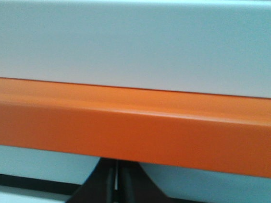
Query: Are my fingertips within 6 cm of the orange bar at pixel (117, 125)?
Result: Yes.
